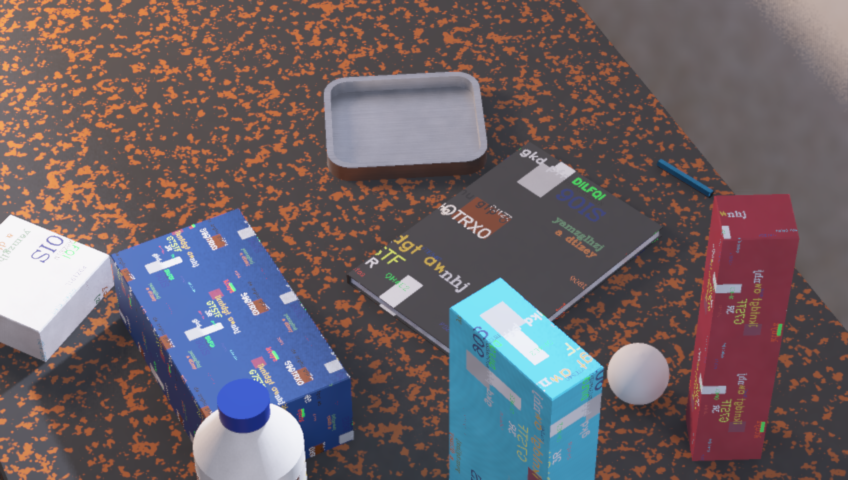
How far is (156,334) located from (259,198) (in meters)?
0.202

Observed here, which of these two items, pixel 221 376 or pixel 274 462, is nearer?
pixel 274 462

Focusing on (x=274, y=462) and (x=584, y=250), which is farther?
(x=584, y=250)

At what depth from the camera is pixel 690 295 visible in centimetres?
139.4

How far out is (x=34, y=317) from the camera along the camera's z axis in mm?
1344

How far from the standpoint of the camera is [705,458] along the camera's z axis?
4.238ft

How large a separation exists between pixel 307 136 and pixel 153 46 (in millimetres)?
162

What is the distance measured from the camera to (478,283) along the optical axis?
139.1cm

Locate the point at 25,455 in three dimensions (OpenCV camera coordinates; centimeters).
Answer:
(-25.4, 13.8, 130.1)

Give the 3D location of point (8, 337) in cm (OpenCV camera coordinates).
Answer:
(-27.7, 6.5, 135.9)

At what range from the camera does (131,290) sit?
4.322 feet

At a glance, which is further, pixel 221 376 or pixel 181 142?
pixel 181 142

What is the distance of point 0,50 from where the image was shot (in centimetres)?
158.2

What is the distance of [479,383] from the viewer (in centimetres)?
117.4

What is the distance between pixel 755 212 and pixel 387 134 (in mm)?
409

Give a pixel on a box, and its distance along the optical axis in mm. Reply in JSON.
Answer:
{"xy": [46, 286], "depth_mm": 1363}

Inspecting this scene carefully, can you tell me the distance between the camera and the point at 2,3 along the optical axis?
63.88 inches

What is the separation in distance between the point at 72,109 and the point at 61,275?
0.672 feet
